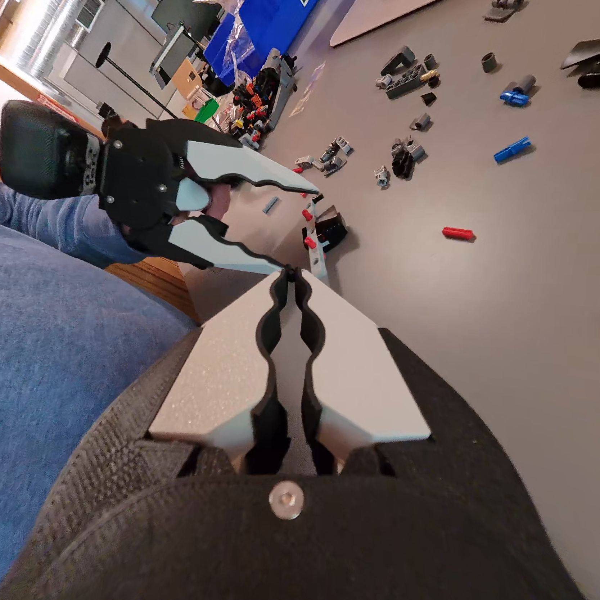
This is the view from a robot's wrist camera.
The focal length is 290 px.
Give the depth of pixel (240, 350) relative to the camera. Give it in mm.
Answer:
Somewhere near 85 millimetres.
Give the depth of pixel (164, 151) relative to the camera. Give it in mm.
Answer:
Somewhere near 209 millimetres.
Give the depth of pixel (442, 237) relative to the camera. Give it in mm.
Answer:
Somewhere near 169 millimetres.
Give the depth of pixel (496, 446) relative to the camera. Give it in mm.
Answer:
Somewhere near 63 millimetres.
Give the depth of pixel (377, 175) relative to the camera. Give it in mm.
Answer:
Somewhere near 218 millimetres.
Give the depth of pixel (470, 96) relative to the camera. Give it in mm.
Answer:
Somewhere near 200 millimetres.
